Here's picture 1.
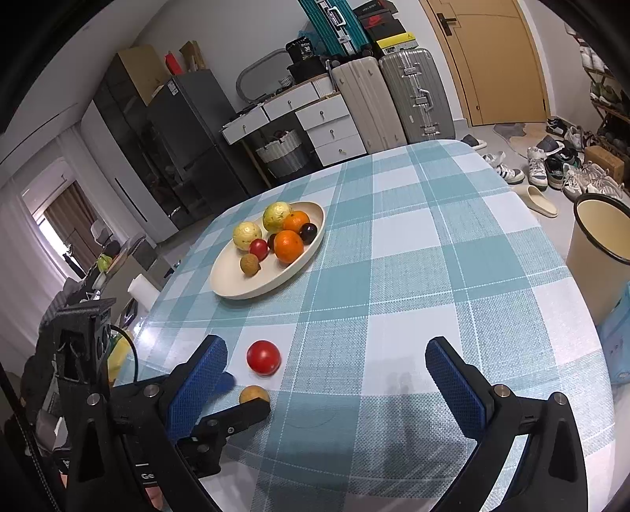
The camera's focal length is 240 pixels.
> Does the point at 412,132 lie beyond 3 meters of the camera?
nope
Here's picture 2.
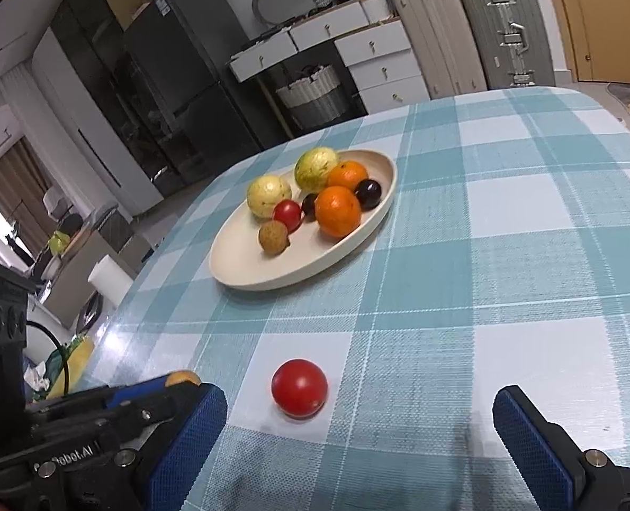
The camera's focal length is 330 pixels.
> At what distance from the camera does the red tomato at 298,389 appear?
roughly 0.16 meters
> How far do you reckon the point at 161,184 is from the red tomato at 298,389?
roughly 3.14 meters
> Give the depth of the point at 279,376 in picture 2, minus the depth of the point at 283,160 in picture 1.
-1.54 meters
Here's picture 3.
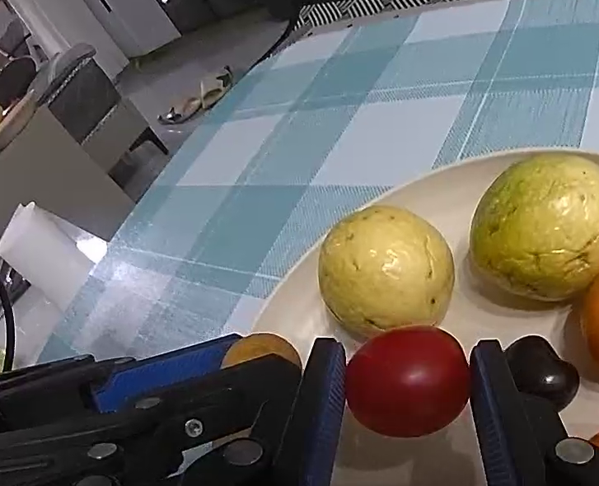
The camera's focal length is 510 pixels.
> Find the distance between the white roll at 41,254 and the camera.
roughly 0.52 meters
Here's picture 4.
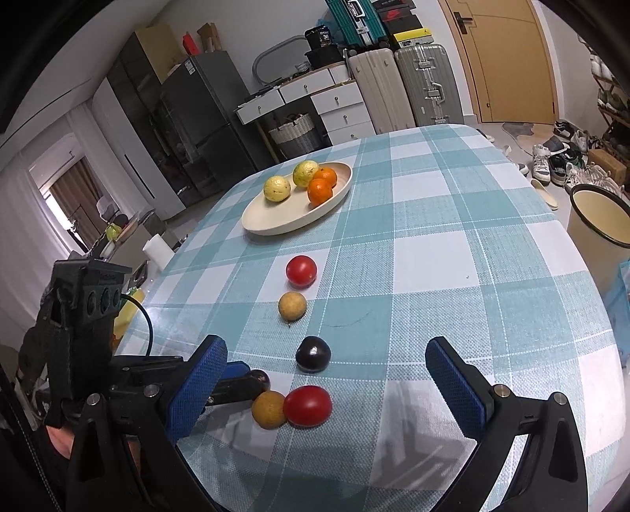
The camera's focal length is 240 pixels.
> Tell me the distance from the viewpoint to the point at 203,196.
roughly 2.56 meters
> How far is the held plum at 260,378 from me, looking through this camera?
roughly 0.17 meters
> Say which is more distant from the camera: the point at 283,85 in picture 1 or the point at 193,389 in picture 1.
the point at 283,85 in picture 1
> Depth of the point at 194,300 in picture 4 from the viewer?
roughly 0.32 meters
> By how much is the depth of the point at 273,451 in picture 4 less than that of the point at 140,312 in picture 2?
0.25 meters
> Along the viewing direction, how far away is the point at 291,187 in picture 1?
roughly 0.55 meters
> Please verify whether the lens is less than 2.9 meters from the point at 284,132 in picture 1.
yep
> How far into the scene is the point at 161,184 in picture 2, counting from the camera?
roughly 2.82 meters
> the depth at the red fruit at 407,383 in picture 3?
roughly 0.11 meters
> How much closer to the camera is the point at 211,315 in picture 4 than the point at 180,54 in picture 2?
1.37 meters
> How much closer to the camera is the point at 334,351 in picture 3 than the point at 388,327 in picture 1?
0.08 meters
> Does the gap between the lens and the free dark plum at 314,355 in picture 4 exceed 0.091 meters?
yep
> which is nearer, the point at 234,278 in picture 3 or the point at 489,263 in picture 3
the point at 489,263 in picture 3
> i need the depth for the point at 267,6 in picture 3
roughly 2.12 meters
